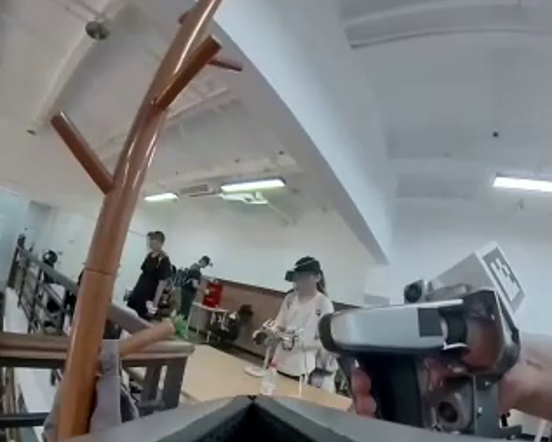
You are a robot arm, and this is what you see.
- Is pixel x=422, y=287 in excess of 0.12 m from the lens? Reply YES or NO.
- YES
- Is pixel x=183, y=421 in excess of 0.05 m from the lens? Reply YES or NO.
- YES
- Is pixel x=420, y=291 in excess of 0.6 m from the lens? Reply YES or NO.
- NO
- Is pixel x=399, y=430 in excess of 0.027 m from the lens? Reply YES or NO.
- YES
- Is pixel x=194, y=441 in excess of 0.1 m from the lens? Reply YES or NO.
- NO
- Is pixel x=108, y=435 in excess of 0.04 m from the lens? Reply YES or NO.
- YES
